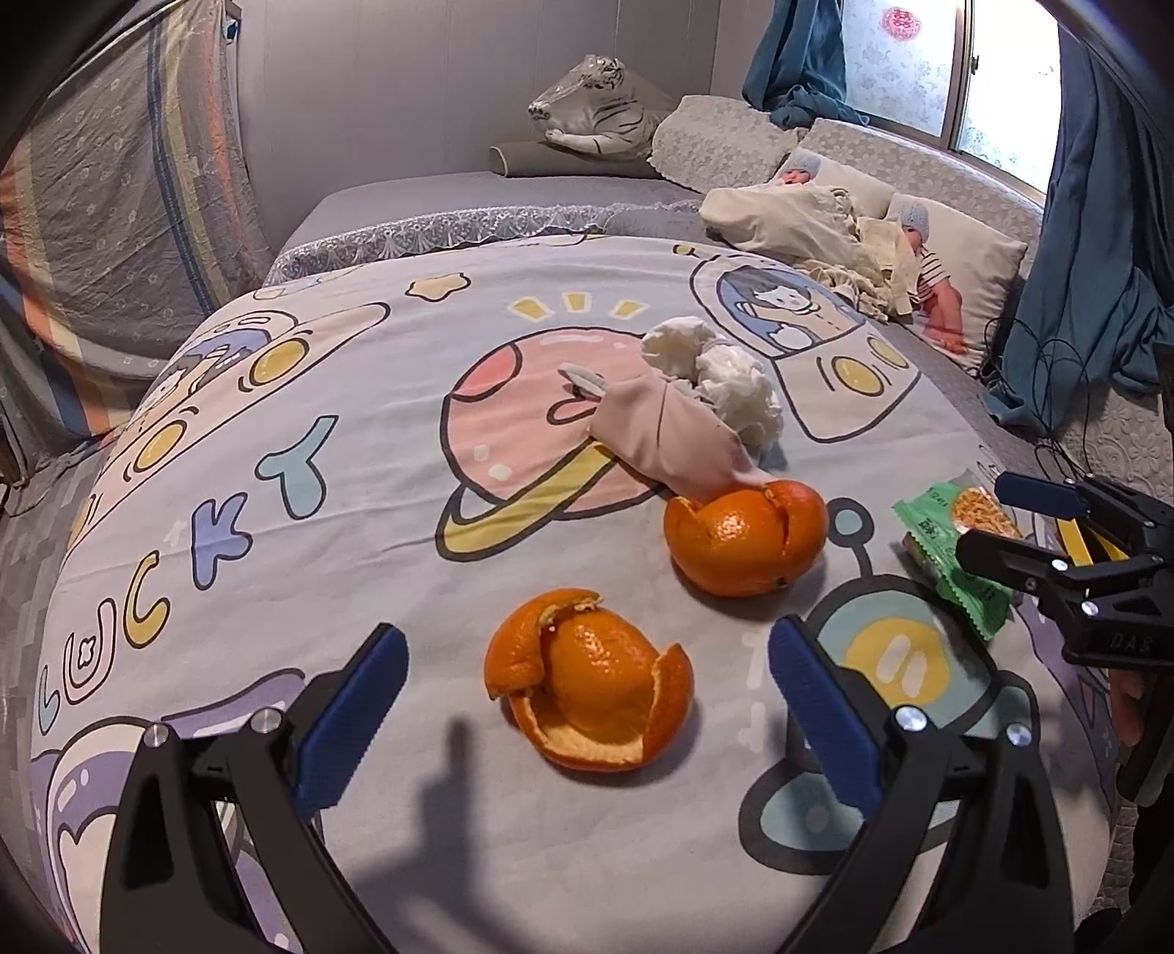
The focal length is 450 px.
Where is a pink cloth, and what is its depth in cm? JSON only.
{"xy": [662, 432], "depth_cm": 19.2}
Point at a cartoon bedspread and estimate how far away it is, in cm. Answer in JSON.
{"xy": [365, 445], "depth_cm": 20.5}
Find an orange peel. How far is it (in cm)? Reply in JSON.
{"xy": [593, 693], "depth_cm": 11.7}
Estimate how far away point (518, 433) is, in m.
0.217
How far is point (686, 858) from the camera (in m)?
0.101
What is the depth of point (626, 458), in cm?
20.3
